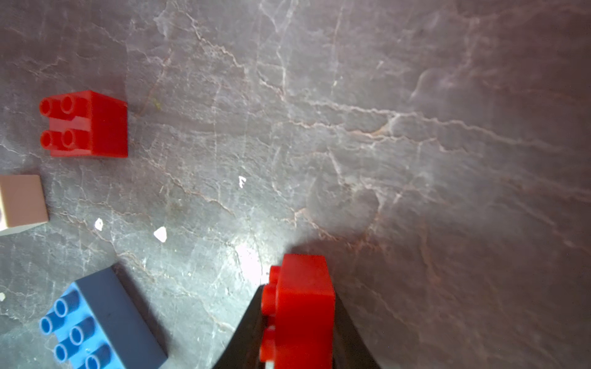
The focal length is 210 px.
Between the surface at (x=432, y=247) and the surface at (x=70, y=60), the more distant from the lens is the surface at (x=70, y=60).
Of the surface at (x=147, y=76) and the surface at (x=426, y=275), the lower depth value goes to the surface at (x=426, y=275).
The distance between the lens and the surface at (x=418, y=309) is 9 cm.
